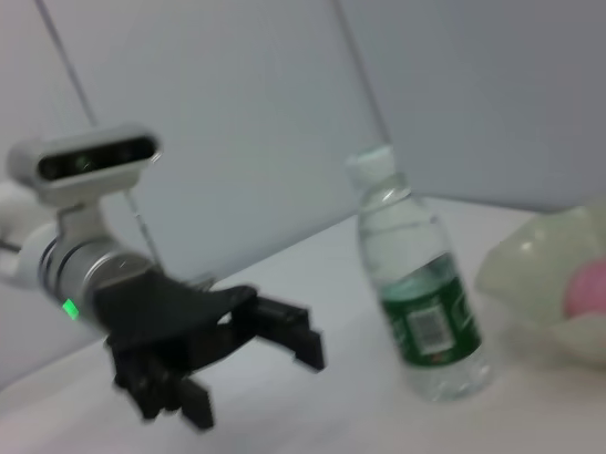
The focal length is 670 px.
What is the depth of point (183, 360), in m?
0.369
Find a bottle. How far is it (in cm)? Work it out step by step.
Pixel: (404, 251)
Edges: (371, 150), (455, 398)
Size in pixels = √((455 - 371)² + (398 - 150)²) = 262 px
Physical size ≈ 17.7 cm
Depth = focal length · physical size / size in pixels = 670 · 17.7 / 262 = 45.3 cm
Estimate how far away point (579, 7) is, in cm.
56.5
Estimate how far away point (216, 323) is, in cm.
37.5
